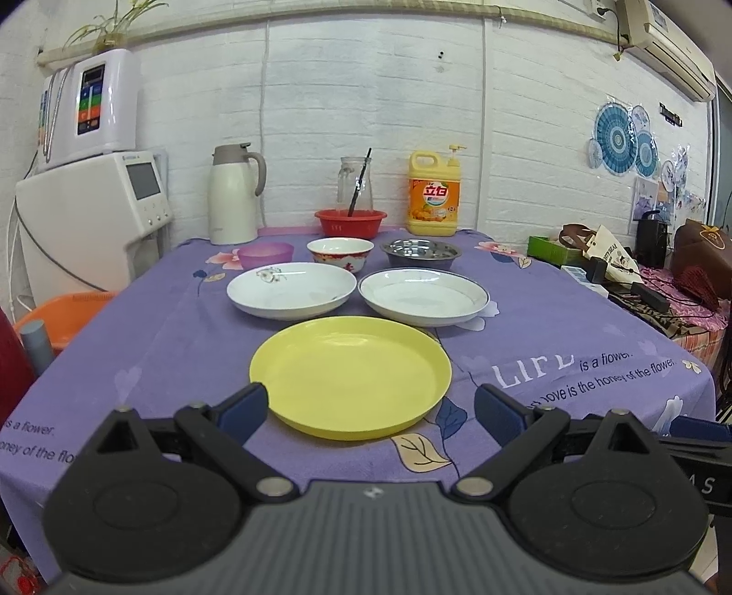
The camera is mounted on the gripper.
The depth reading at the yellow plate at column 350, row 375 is 31.3 centimetres.
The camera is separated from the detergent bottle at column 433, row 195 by 88.1 centimetres.
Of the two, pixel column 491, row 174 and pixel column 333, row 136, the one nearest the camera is pixel column 333, row 136.
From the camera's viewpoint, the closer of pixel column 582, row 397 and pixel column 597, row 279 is pixel column 582, row 397.
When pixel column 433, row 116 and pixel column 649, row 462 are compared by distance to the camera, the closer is pixel column 649, row 462.
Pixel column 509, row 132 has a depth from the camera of 95.8 centimetres.
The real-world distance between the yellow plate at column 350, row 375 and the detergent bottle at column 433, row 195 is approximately 69.5 centimetres.
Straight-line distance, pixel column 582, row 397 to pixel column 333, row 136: 87.8 centimetres.
